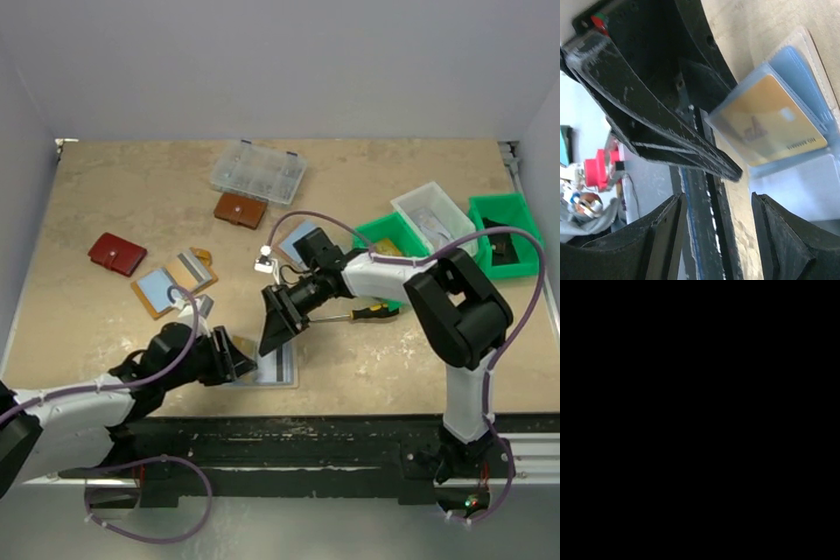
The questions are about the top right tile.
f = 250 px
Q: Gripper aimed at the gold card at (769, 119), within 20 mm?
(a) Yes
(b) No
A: b
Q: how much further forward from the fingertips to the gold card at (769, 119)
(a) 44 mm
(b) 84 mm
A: a
